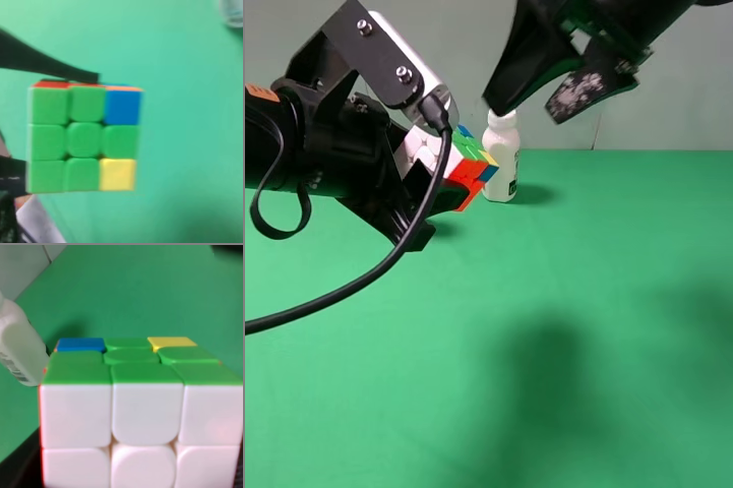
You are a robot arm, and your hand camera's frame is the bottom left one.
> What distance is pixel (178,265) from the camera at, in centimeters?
roughly 48.3 cm
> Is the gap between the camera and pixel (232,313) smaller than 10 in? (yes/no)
no
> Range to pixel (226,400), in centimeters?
roughly 7.9 cm
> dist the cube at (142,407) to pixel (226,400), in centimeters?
roughly 2.1 cm
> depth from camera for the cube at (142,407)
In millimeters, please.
roughly 78 mm
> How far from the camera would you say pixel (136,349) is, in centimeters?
roughly 10.2 cm
